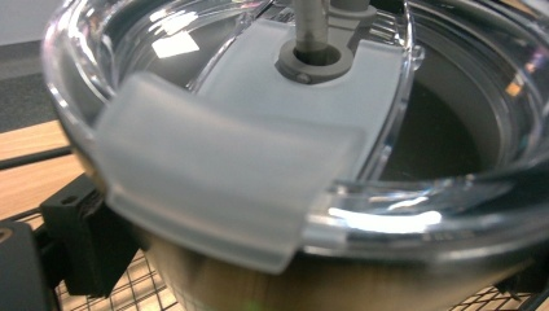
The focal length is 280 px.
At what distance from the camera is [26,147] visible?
0.26 m

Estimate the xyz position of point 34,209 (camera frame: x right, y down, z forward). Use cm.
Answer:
(-19.1, 4.2, 22.1)

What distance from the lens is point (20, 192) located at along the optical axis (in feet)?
0.76

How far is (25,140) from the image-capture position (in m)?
0.26

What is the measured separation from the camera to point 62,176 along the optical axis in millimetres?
243

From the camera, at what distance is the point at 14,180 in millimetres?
237

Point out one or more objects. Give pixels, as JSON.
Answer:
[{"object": "grey post", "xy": [317, 39]}, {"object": "metal tumbler", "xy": [259, 292]}, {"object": "clear plastic lid", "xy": [455, 195]}]

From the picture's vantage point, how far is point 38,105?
1118 mm

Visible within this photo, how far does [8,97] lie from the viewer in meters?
1.13

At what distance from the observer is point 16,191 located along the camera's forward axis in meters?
0.23
